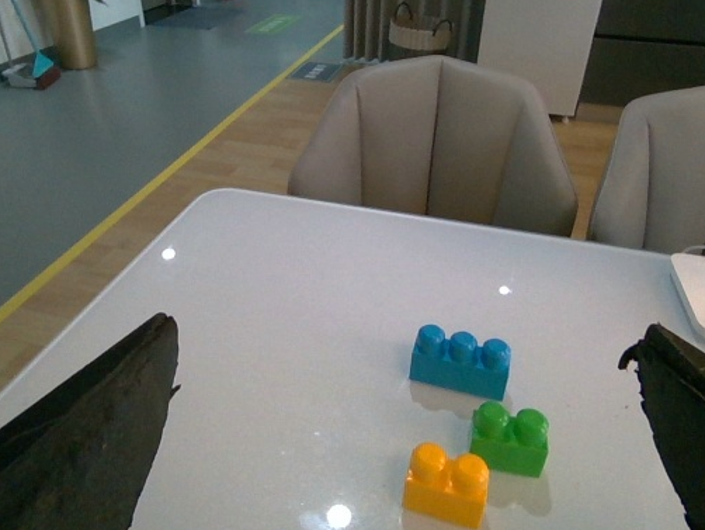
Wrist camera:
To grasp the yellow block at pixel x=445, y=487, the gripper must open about 6.1 centimetres.
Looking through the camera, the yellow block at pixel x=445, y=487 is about 42.8 centimetres away.
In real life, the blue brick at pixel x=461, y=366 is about 9.2 centimetres long.
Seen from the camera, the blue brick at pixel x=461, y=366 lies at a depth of 54.5 centimetres.
